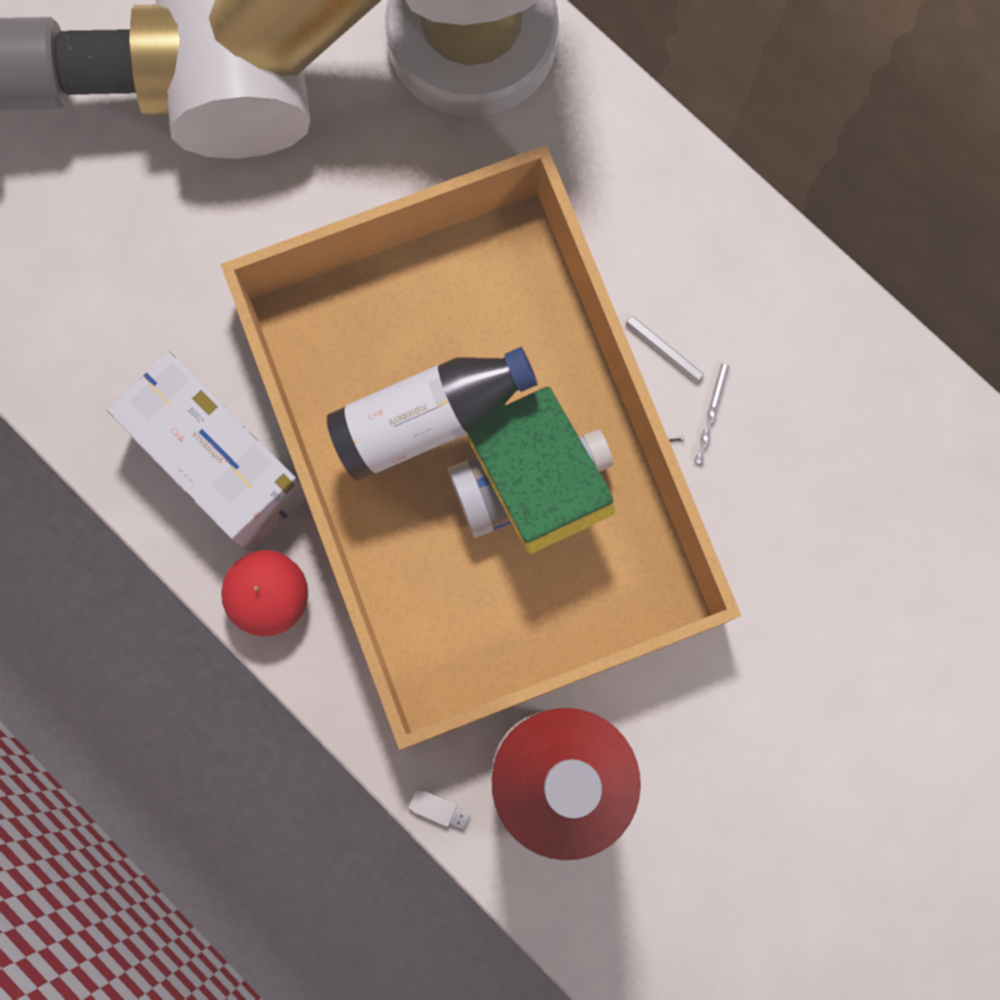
Question: Length of the bottle at <426, 410> (longest side)? I need it in mm.
Answer: 150 millimeters, roughly.

Question: How wide does the bottle at <426, 410> measure? I need it in mm.
Answer: Probably around 51 millimeters.

Question: i need the depth for the driver bit at <664, 349>
I need it in mm.
Answer: It's roughly 1090 millimeters from the lens.

Question: The bottle at <426, 410> is how far from the camera? I need it in mm.
Answer: About 973 millimeters from the camera.

